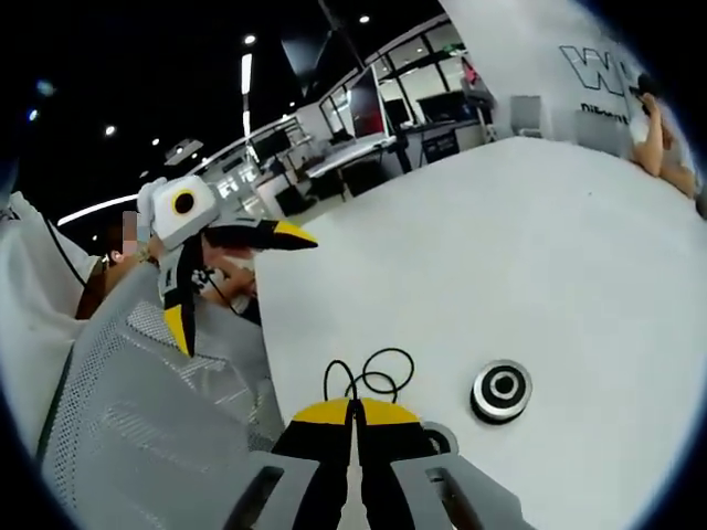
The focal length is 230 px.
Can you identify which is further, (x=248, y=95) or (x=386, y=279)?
(x=248, y=95)

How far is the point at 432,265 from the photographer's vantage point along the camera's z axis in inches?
10.53

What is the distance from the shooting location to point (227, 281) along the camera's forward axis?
0.79 m

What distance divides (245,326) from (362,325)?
0.558ft

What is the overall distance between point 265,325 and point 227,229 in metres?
0.14

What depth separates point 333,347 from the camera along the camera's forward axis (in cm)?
22.5

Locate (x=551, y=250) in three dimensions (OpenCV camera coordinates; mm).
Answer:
(234, -38, 205)

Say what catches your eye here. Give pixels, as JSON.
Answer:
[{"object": "black rubber ring", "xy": [381, 371]}]

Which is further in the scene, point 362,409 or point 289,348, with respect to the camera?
point 289,348

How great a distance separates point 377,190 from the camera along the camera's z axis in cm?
58.2

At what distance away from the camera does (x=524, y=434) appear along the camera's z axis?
98mm

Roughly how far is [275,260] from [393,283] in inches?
11.34

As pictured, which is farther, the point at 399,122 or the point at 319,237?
the point at 399,122

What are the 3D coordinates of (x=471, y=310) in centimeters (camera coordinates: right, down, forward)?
(10.6, 2.7, 19.7)

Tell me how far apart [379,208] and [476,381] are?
1.342 feet

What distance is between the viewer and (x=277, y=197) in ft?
11.89

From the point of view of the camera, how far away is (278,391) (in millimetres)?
202

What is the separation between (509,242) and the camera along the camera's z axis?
0.24m
